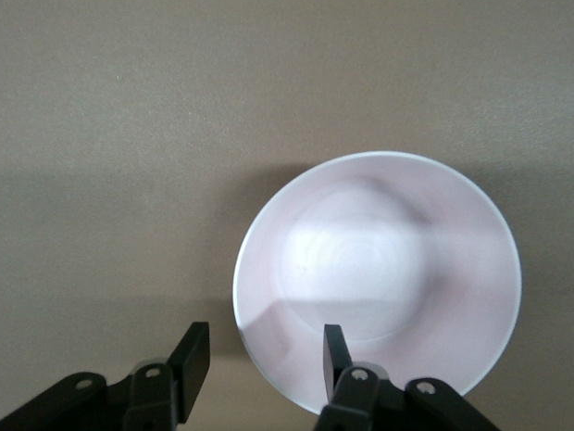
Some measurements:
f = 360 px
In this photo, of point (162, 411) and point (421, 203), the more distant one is point (421, 203).
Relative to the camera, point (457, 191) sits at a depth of 5.9 inches.
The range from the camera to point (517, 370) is 7.9 inches.
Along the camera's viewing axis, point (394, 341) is 7.5 inches out.
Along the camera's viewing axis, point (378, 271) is 7.5 inches out.
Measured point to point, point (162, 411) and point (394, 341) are 5.3 inches apart.
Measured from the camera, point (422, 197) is 6.8 inches away.
